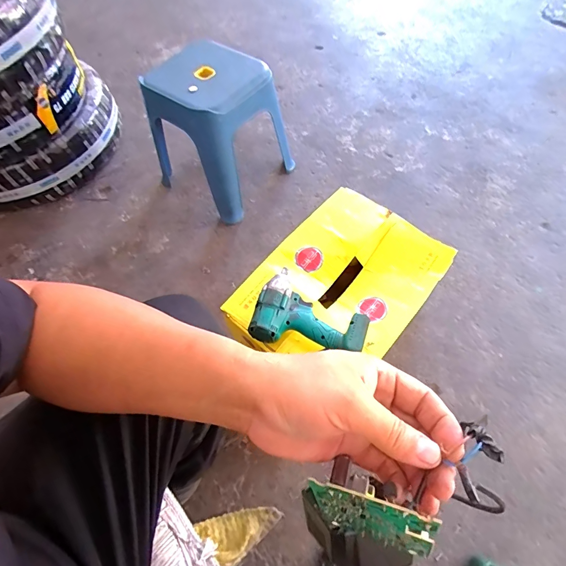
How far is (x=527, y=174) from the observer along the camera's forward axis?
3.348 feet

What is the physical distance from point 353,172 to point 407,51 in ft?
2.329

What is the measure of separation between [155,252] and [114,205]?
8.07 inches

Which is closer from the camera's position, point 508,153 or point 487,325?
point 487,325

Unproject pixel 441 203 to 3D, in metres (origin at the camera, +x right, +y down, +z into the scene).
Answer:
(0.454, -0.228, 0.992)

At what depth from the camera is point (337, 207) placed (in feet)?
2.400

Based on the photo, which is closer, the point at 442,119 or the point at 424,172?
the point at 424,172

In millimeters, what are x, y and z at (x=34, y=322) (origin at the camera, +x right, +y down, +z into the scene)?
(-188, 30, 261)

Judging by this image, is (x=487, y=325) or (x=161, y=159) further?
(x=161, y=159)

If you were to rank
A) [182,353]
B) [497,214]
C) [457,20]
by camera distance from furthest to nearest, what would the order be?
[457,20] > [497,214] > [182,353]

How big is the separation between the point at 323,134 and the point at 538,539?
1.132 m

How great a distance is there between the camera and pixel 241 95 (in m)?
0.766

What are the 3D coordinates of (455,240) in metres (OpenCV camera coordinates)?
(0.461, -0.114, 0.927)

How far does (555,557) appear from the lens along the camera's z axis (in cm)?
60.7

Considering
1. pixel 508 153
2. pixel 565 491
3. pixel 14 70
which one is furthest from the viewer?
pixel 508 153

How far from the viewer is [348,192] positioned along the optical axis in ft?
2.453

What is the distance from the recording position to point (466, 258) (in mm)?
886

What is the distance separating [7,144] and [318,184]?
83.6 centimetres

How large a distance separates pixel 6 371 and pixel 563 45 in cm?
193.1

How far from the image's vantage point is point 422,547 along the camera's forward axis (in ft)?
0.842

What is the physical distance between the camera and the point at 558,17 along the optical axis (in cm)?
142.8

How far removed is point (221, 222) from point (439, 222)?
611 mm

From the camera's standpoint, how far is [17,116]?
2.829 feet
